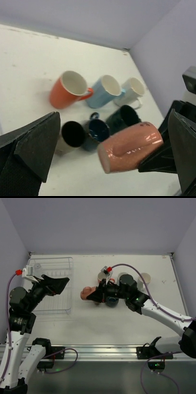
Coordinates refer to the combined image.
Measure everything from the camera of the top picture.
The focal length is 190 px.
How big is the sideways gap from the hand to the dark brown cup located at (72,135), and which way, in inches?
left: 4.7 inches

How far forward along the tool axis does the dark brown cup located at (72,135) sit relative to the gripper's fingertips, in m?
0.151 metres

